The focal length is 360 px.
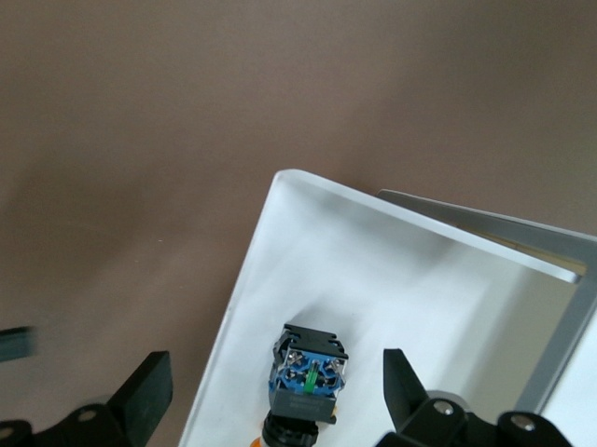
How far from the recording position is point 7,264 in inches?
15.27

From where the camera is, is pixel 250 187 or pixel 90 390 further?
pixel 90 390

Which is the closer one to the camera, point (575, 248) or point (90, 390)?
point (575, 248)

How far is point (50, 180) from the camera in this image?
375mm

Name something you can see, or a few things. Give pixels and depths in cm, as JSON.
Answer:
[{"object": "button", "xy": [307, 378], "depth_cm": 20.2}]

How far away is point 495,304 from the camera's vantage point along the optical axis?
0.720ft

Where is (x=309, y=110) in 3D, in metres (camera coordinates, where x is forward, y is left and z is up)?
(0.394, -0.009, 0.125)

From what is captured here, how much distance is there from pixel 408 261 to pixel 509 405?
93 mm

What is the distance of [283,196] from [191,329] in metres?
0.302

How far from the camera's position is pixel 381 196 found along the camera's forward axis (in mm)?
406

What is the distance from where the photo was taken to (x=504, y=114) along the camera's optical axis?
423 millimetres

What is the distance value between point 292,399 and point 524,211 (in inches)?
15.67

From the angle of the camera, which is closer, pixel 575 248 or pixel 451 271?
pixel 575 248

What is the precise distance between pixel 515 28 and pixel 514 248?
33.3cm

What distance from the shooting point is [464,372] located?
22.5 cm

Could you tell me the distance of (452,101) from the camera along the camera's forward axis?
412 millimetres

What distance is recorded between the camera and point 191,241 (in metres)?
0.408

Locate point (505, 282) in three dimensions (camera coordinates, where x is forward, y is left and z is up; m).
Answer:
(0.217, -0.124, -0.035)
